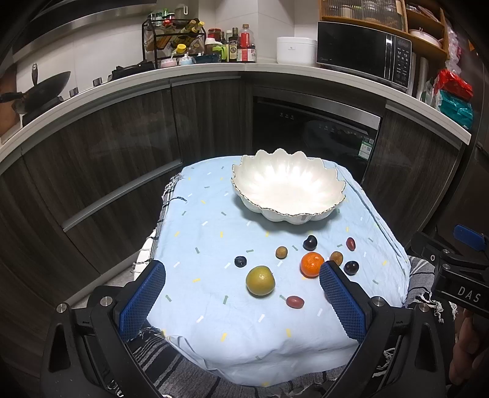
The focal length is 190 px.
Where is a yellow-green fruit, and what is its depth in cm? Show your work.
Location: (260, 281)
Opposite edges: (246, 286), (273, 275)
Size in pixels = sqrt((273 - 246)**2 + (286 - 275)**2) = 29 px
Actual size ~ 4.3 cm
Depth = focal length * actual size / size in pixels = 190 * 4.3 / 29 = 28.2 cm
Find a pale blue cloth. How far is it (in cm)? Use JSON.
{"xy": [248, 340], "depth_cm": 22.5}
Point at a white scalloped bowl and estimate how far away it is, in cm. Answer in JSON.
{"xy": [281, 185], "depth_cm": 50.5}
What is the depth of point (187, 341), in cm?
21.9
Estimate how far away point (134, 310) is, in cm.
6.6
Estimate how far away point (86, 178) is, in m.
0.472
